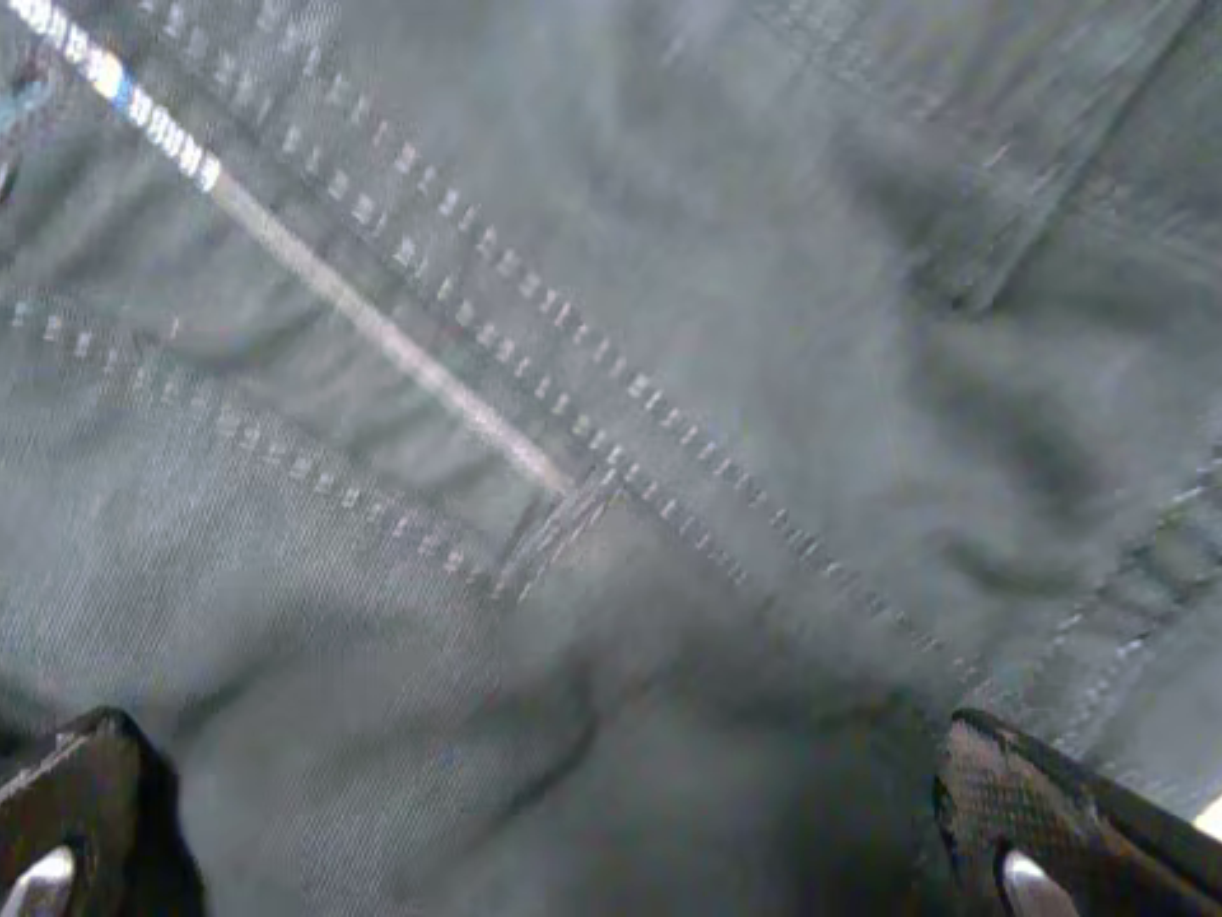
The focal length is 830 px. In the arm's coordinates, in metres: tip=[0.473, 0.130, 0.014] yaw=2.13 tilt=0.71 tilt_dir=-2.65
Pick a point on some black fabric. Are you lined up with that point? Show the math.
Black fabric: at (877, 268)
Where the gripper would land, going straight down: (535, 744)
Error right in the picture ≈ 0.046 m
Error up in the picture ≈ 0.063 m
Picture right, in the arm's axes = (cos(yaw), sin(yaw)) = (cos(2.13), sin(2.13)) = (-0.531, 0.848)
Picture up, in the arm's axes = (-sin(yaw), cos(yaw)) = (-0.848, -0.531)
Move = error right × picture right + error up × picture up = 0.046 × (-0.531, 0.848) + 0.063 × (-0.848, -0.531) = (-0.078, 0.006) m
New position = tip + move = (0.473, 0.130) + (-0.078, 0.006) = (0.395, 0.136) m
Length of the move = √((-0.078)² + 0.006²) = 0.078 m
Lined up (within 0.02 m)? 0.078 ≥ 0.02, so no
